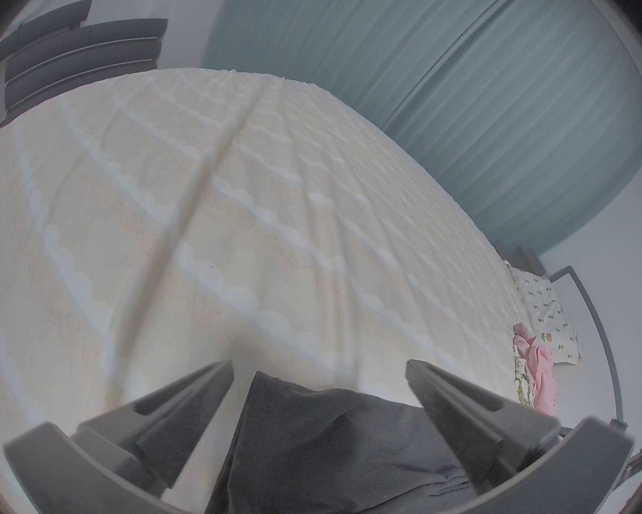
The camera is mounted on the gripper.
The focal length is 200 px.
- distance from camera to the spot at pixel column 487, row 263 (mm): 643
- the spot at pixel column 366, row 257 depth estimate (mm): 217
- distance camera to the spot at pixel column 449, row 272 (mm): 335
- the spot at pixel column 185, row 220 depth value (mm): 128
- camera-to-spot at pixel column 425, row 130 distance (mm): 1060
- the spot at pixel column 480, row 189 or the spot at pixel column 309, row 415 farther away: spot at pixel column 480, row 189
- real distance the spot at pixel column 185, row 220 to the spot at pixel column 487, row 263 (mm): 929
